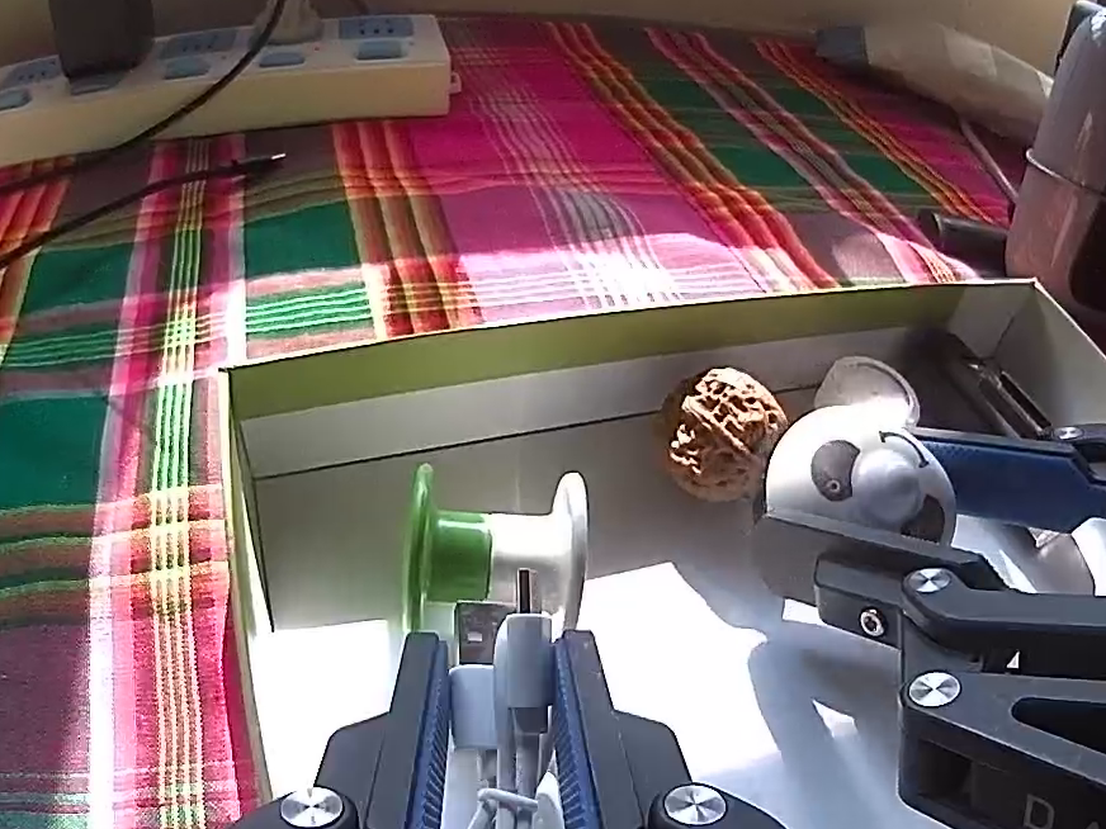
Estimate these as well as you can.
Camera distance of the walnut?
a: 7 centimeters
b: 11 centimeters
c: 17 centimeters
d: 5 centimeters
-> c
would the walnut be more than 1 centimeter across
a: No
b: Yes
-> b
